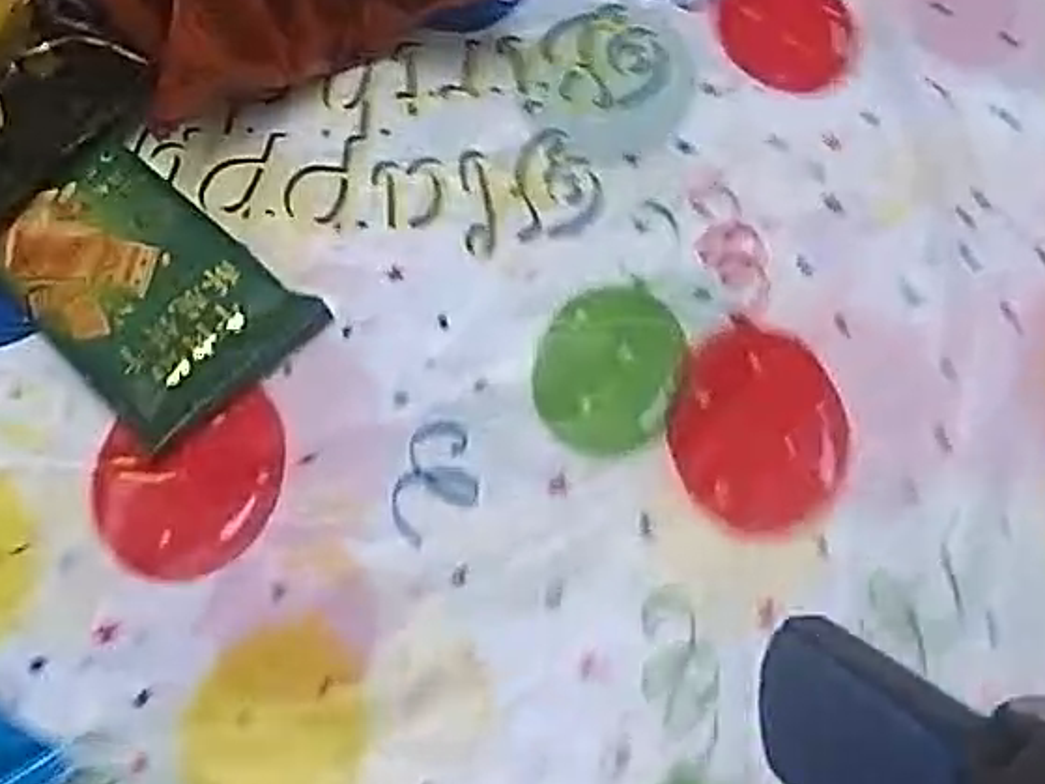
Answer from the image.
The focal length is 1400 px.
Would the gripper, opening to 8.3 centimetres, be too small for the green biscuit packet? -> Nope.
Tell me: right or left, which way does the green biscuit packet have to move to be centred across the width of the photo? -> Right.
